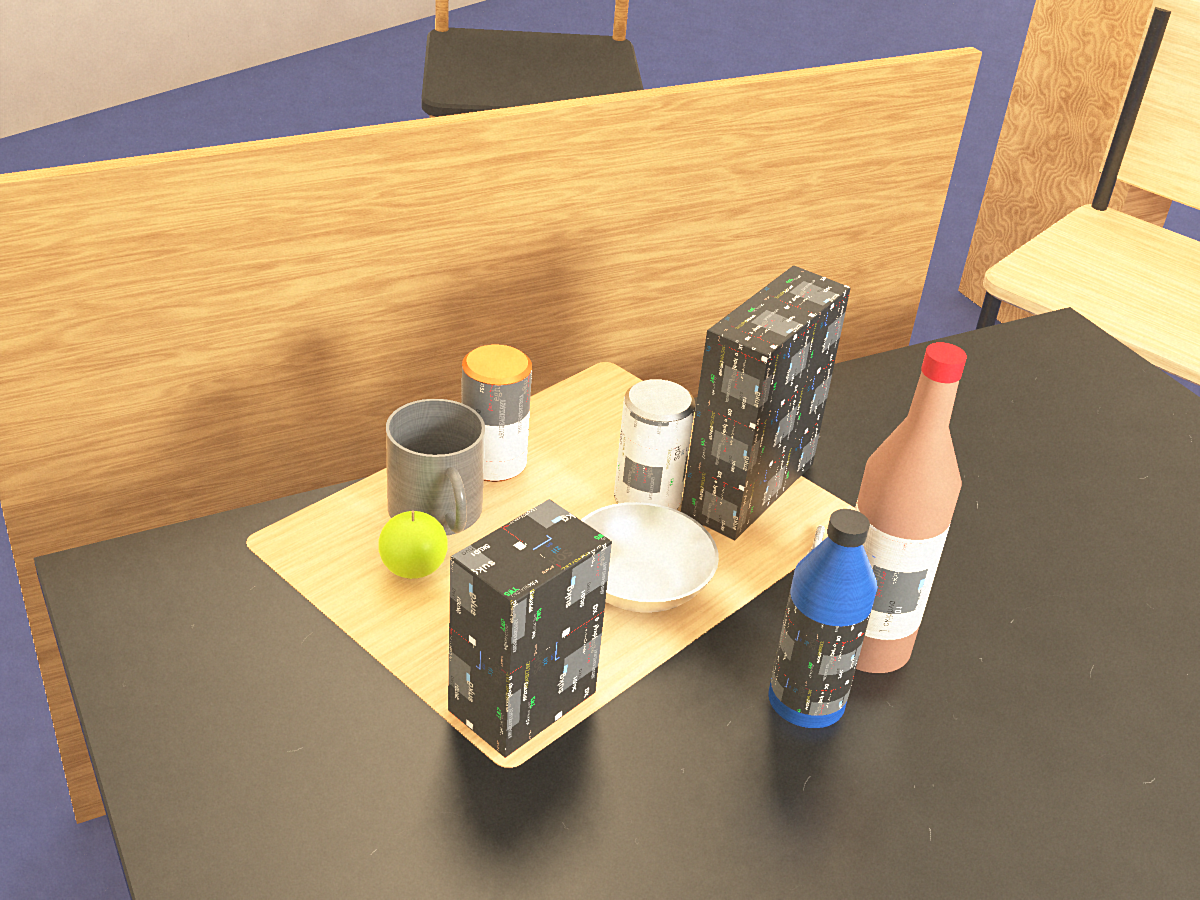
The range from the camera to the can seen at x=500, y=406 is 1.28 m.
Looking at the mug seen at x=436, y=476 and the box seen at x=526, y=624, the one further back is the mug.
Looking at the spot at pixel x=847, y=516 and the spot at pixel x=708, y=338, the one further back is the spot at pixel x=708, y=338.
The real-world distance between the mug seen at x=436, y=476 and the box seen at x=526, y=624 is approximately 0.27 m.
Comparing the spot at pixel x=342, y=333 with the bottle seen at x=824, y=625, the object at greater depth is the spot at pixel x=342, y=333.
The estimated distance from the spot at pixel x=787, y=490 to the bottle seen at x=824, y=625 is 0.33 m.
As far as I can tell, the spot at pixel x=460, y=517 is 1.21 m from the camera.
